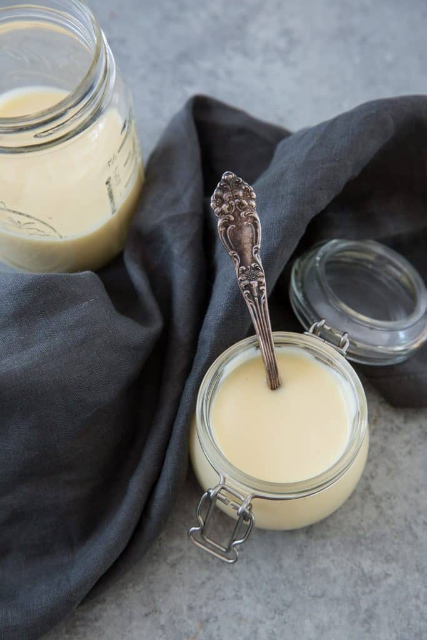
For this image, determine the depth of the silver spoon at [247, 257].
(A) 49.7 centimeters
(B) 29.6 centimeters
Answer: (A)
Let me know the depth of the metal wire clasp at [237, 530].
(A) 53.5 centimeters
(B) 77.6 centimeters
Answer: (A)
What's the camera depth reading for the jar rim at [266, 485]?
(A) 48.6 centimeters
(B) 24.8 centimeters
(C) 12.6 centimeters
(D) 6.4 centimeters
Answer: (A)
Depth comparison between point [408, 81] and point [140, 215]: which is farther?
(A) point [140, 215]
(B) point [408, 81]
Answer: (B)
The metal wire clasp at [237, 530] is how far from the jar rim at [266, 485]?
(A) 5.8 centimeters
(B) 12.2 centimeters
Answer: (A)
What's the distance from my viewpoint to point [127, 519]?
(A) 11.0 centimeters
(B) 114.8 centimeters
(C) 52.6 centimeters
(D) 24.1 centimeters
Answer: (C)
What is the distance between point [127, 519] and the silver spoon at [247, 257], measured point to point?
(A) 22.9 centimeters
(B) 8.5 centimeters
(C) 13.9 centimeters
Answer: (C)
